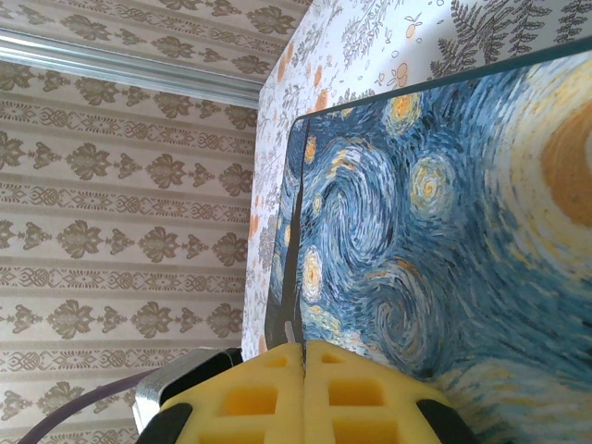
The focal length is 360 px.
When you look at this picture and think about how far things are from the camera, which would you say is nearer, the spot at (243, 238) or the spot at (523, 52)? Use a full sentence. Depth-wise, of the spot at (243, 238) and the spot at (523, 52), the nearer is the spot at (523, 52).
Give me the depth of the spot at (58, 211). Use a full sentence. By my estimate, the spot at (58, 211) is 63.6 centimeters from the camera.
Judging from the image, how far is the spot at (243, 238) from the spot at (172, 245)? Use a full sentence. Taking depth into account, the spot at (243, 238) and the spot at (172, 245) are 13.9 centimeters apart.
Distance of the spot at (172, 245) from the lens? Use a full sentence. In camera coordinates, the spot at (172, 245) has a depth of 69.4 centimeters.
